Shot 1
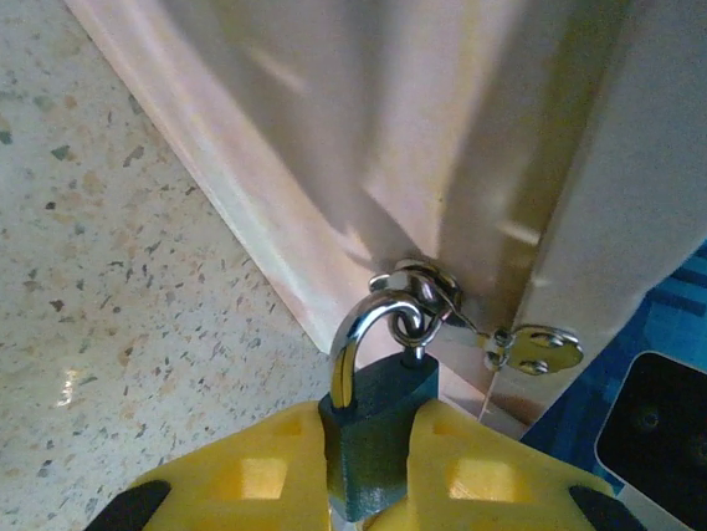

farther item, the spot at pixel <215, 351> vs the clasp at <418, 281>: spot at pixel <215, 351>
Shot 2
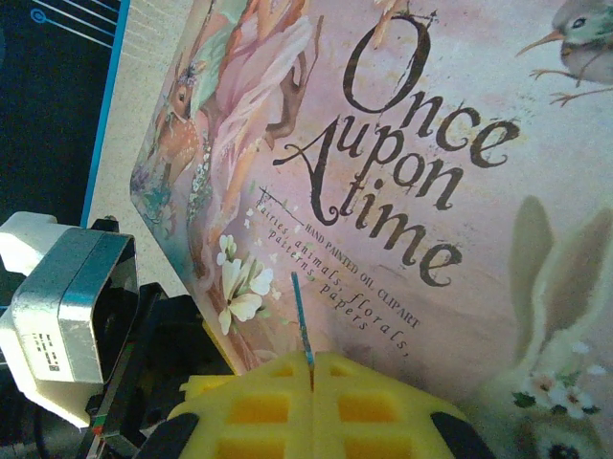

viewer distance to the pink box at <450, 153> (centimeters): 8.5
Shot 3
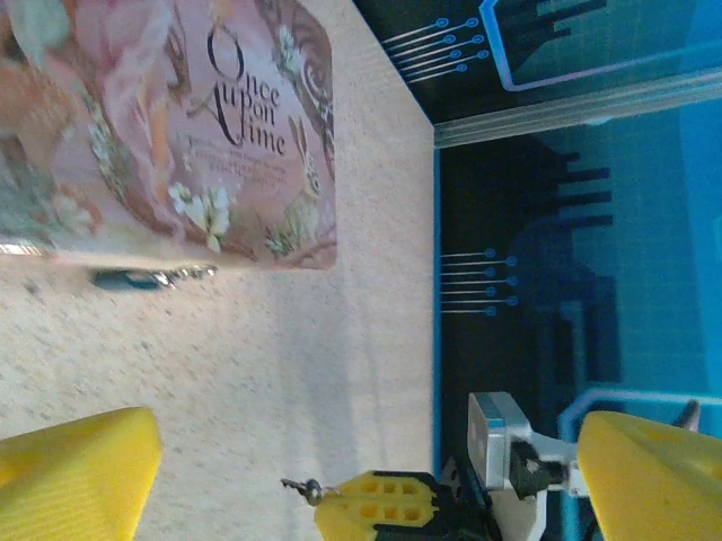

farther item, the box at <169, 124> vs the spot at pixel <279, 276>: spot at pixel <279, 276>
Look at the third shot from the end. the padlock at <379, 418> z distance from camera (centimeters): 8.5
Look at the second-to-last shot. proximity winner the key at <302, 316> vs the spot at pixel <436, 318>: spot at pixel <436, 318>
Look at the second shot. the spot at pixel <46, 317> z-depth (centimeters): 11.4
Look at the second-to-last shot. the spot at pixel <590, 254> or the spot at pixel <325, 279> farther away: spot at pixel <325, 279>
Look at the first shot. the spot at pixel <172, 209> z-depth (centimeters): 10.1
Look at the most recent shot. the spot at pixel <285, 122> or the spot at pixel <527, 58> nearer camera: spot at pixel <285, 122>
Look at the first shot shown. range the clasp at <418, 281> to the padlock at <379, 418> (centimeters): 2.5
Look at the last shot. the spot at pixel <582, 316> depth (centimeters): 75.0
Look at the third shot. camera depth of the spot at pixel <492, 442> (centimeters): 22.3
